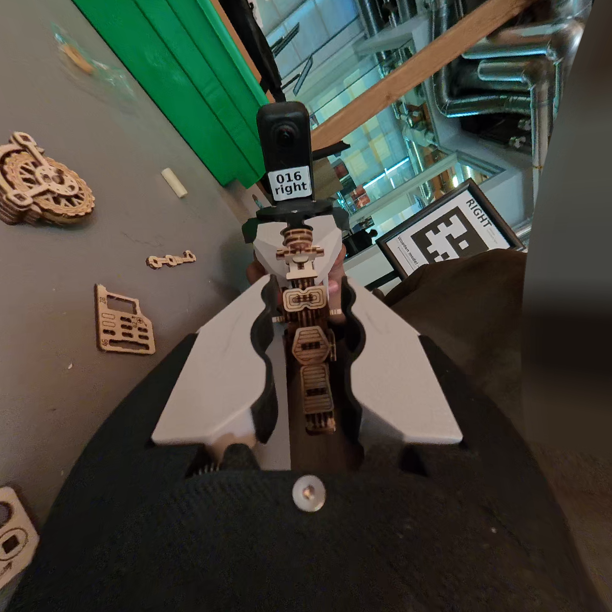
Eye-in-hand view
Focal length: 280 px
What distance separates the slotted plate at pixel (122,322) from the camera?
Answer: 15 cm
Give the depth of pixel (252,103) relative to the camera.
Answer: 32 cm
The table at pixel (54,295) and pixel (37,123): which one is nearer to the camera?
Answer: the table at pixel (54,295)
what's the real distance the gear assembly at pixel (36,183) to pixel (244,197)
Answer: 34 cm
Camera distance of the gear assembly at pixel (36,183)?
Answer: 13 cm
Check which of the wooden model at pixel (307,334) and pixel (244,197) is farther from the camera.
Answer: pixel (244,197)
